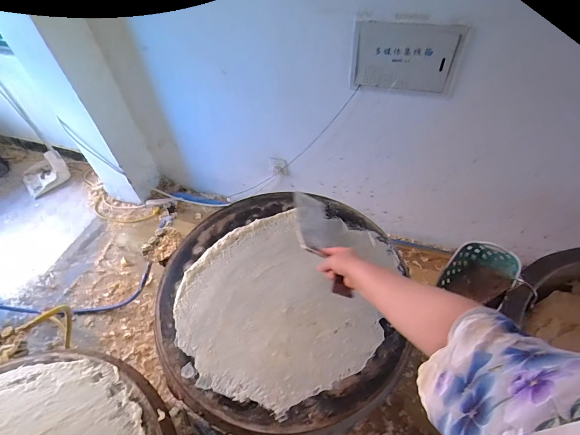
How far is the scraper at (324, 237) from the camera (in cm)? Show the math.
Edges: (294, 192), (352, 297)
Actual size ≈ 27.8 cm
Size in the image = √((352 - 294)² + (297 - 192)²) = 120 px
Focal length ≈ 320 px
Depth = focal length × actual size / size in the image = 320 × 27.8 / 120 = 74.1 cm
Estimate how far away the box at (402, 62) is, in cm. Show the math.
Edges: (353, 48), (461, 56)
Actual size ≈ 34.1 cm
Size in the image = √((461 - 353)² + (56 - 48)²) = 108 px
Depth = focal length × actual size / size in the image = 320 × 34.1 / 108 = 101.0 cm
